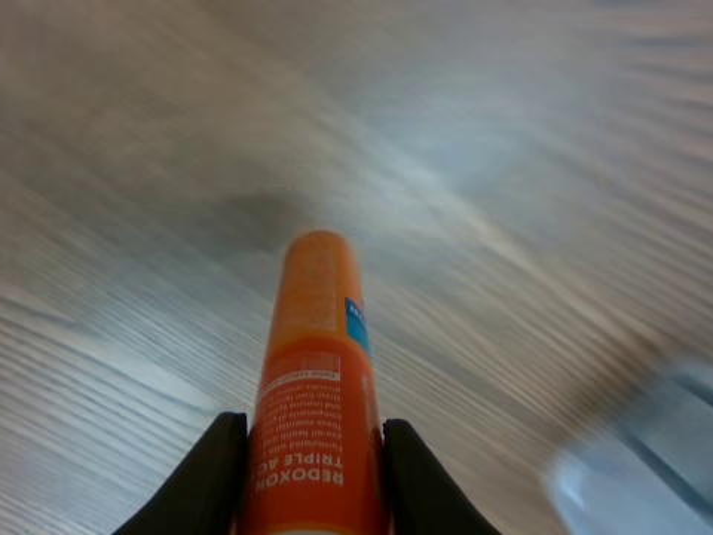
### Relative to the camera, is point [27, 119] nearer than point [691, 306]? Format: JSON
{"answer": true}

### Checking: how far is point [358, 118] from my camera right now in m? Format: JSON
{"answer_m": 0.221}

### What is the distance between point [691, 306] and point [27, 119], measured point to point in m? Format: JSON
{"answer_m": 0.343}

